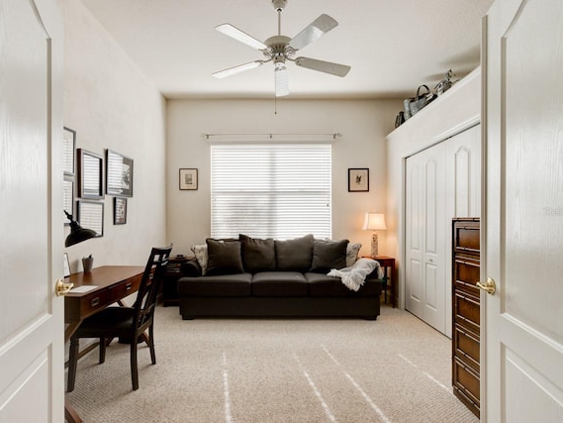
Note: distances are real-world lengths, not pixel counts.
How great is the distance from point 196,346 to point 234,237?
2.16 meters

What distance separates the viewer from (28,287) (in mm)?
1005

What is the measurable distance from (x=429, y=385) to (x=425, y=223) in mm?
1972

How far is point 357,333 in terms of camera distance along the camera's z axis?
3.65 metres

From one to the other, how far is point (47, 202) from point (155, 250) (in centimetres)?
138

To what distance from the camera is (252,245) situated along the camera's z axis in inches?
186

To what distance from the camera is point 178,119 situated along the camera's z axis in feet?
17.0

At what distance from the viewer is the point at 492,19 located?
135 centimetres

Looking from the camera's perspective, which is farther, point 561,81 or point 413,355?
point 413,355

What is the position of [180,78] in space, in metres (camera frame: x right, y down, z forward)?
(-1.23, -1.62, 4.38)

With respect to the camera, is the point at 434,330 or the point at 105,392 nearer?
the point at 105,392

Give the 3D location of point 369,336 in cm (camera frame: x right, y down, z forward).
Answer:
(86, 122, 356)

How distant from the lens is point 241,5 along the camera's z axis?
280cm

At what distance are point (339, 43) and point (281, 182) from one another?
2.22 m

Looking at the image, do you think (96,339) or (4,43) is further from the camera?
(96,339)

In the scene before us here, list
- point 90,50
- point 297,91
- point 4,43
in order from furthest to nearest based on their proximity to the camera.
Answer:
point 297,91 → point 90,50 → point 4,43

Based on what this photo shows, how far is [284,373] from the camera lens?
2671 mm

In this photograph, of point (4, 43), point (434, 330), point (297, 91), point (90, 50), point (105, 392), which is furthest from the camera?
point (297, 91)

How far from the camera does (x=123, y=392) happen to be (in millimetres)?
2354

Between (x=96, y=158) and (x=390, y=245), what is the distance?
12.5 feet

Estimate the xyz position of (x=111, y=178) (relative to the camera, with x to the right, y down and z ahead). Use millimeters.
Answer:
(-1623, -311, 3410)

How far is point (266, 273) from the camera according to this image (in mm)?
4442

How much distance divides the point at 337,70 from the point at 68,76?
6.72ft
